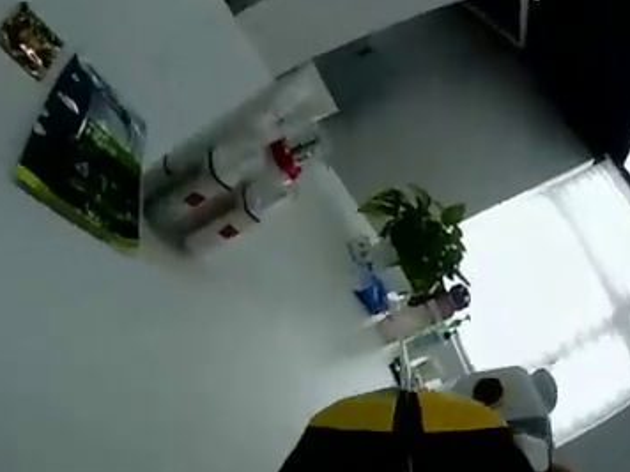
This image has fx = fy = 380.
What's the range from the camera to the green leafy potted plant seen at <418, 232>?

About 3.5 ft

Please tell me the depth of the surface at <522, 152> as seen from the camera.

About 8.0 ft

Guess how far the surface at <315, 320> is from the lens.

About 1.9 ft

How far is the surface at <391, 91> from where the picture was taken?

About 10.0 ft

How far is the surface at <337, 366> from where the picture was taken?

About 1.9 ft

Determine whether the surface at <464, 25> or the surface at <489, 315> is closer to the camera.

The surface at <489, 315>

How far off is the surface at <206, 411> from whoever took this picture?

About 0.9 ft

